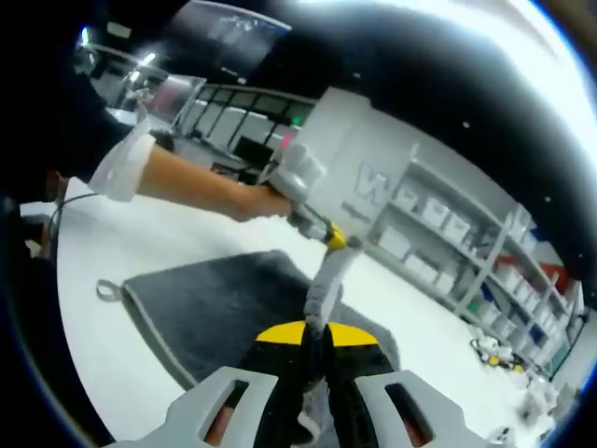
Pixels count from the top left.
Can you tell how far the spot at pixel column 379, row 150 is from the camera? 2.64 m
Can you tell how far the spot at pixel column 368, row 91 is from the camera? 2.44 m
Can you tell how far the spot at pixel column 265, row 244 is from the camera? 0.49 m
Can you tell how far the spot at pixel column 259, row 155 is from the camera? 3.36 m
